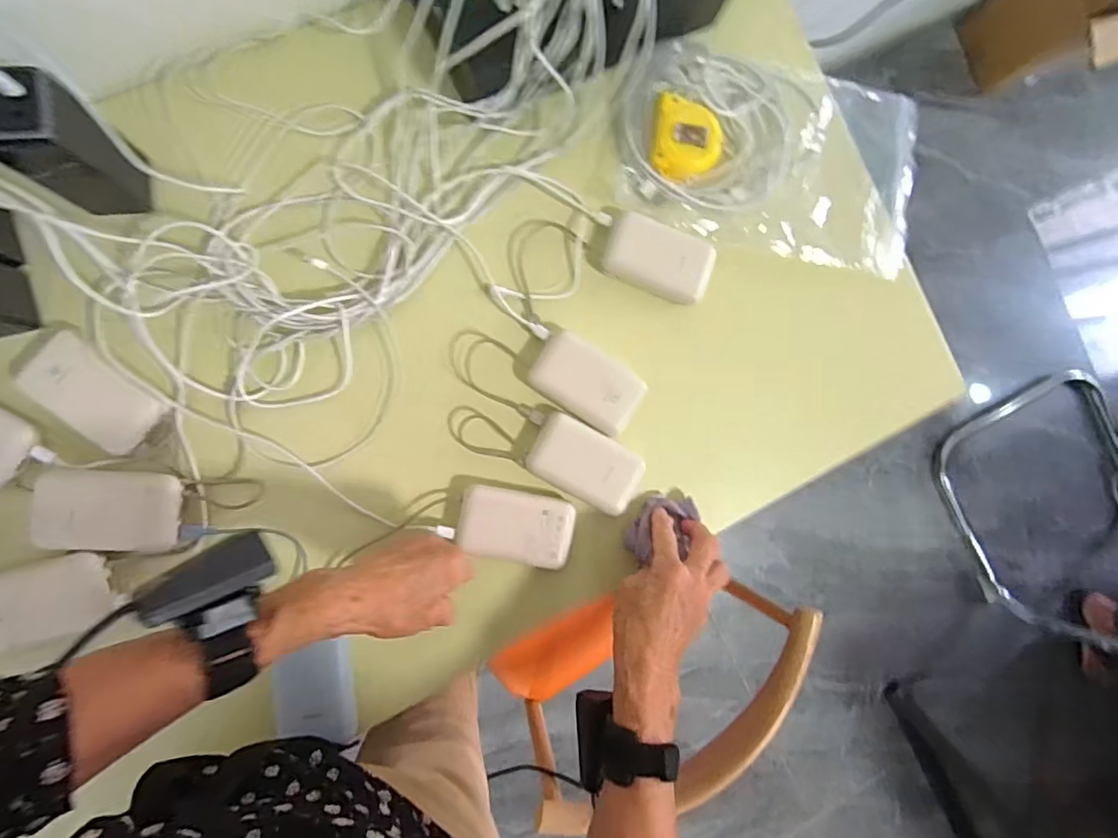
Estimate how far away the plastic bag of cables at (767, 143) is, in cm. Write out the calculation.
Edge pixels: (618, 118), (911, 194)
Physical size ≈ 30.7 cm
Apparent size = √((911 - 618)² + (194 - 118)²) = 303 px
Focal length ≈ 560 px
Distance = focal length · physical size / apparent size = 560 · 30.7 / 303 = 56.7 cm
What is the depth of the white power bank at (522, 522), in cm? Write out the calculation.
Edge pixels: (459, 515), (572, 538)
Physical size ≈ 10.6 cm
Apparent size = √((572 - 459)² + (538 - 515)²) = 115 px
Distance = focal length · physical size / apparent size = 560 · 10.6 / 115 = 51.6 cm
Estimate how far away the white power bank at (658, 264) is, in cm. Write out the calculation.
Edge pixels: (606, 238), (709, 280)
Physical size ≈ 10.7 cm
Apparent size = √((709 - 606)² + (280 - 238)²) = 111 px
Distance = focal length · physical size / apparent size = 560 · 10.7 / 111 = 54.0 cm
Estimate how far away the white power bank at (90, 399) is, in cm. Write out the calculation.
Edge pixels: (28, 346), (145, 439)
Physical size ≈ 12.3 cm
Apparent size = √((145 - 28)² + (439 - 346)²) = 149 px
Distance = focal length · physical size / apparent size = 560 · 12.3 / 149 = 46.2 cm
